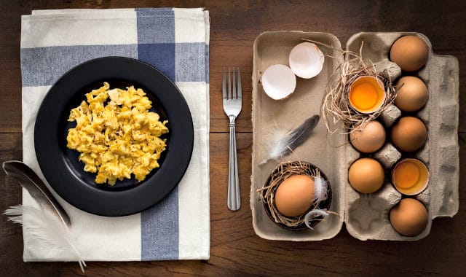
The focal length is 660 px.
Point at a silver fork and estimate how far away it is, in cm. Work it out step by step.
Pixel: (231, 114)
Endpoints: (233, 68), (234, 209)
Size in the image = √((234 − 233)² + (209 − 68)²) = 141 px
True size ≈ 17.9 cm
Distance = focal length × true size / size in the image = 660 × 17.9 / 141 = 83.8 cm
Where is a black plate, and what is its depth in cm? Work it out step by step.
Pixel: (68, 159)
Endpoints: (49, 182), (178, 90)
Size in the image = √((178 − 49)² + (182 − 90)²) = 158 px
True size ≈ 19.6 cm
Distance = focal length × true size / size in the image = 660 × 19.6 / 158 = 81.9 cm
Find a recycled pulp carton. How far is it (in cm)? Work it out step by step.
Pixel: (338, 146)
Endpoints: (253, 91), (457, 186)
Size in the image = √((457 − 253)² + (186 − 91)²) = 225 px
True size ≈ 27.7 cm
Distance = focal length × true size / size in the image = 660 × 27.7 / 225 = 81.3 cm
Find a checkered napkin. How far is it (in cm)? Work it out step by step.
Pixel: (178, 65)
Endpoints: (106, 10), (148, 259)
Size in the image = √((148 − 106)² + (259 − 10)²) = 253 px
True size ≈ 32.1 cm
Distance = focal length × true size / size in the image = 660 × 32.1 / 253 = 83.7 cm
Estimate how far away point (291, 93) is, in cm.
81.9
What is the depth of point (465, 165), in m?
0.842
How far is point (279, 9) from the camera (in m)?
0.845
